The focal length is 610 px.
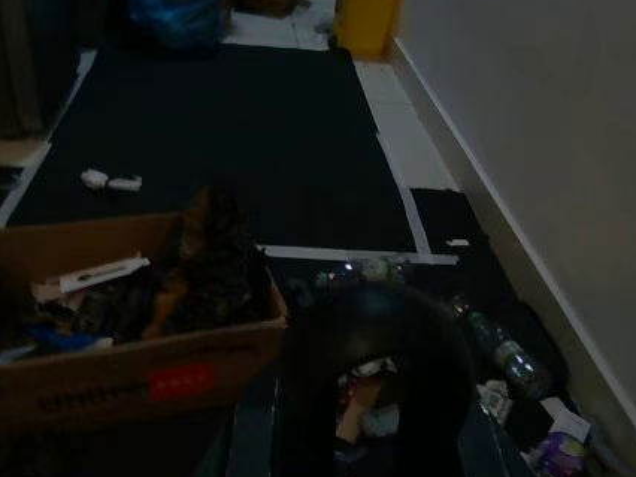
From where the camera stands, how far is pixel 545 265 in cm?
121.8

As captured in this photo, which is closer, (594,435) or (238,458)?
(238,458)

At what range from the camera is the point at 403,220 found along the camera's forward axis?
146.2 cm

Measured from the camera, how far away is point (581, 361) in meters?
1.072

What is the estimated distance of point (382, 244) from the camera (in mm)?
1373

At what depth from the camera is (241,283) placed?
0.910 meters

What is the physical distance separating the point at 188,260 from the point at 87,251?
186mm

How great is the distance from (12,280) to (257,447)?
103.2 centimetres

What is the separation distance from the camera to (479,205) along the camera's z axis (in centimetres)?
149.0

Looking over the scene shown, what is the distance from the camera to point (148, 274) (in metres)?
1.001

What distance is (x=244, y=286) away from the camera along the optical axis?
906mm

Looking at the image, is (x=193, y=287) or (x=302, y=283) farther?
(x=302, y=283)

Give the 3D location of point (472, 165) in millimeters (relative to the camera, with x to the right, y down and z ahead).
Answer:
(385, -183, 1546)

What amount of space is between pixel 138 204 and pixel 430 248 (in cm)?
66.6

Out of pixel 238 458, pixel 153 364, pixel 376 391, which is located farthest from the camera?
pixel 376 391

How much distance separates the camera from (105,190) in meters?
1.377

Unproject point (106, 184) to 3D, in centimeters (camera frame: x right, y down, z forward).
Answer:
(-48.6, -12.4, 137.8)

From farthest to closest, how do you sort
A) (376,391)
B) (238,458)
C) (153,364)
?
(376,391) > (153,364) > (238,458)

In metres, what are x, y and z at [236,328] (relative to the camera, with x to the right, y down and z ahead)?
(-0.117, 0.128, 0.866)

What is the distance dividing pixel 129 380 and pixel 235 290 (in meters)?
0.199

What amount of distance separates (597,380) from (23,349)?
942 millimetres

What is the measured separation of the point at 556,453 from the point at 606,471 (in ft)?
0.324
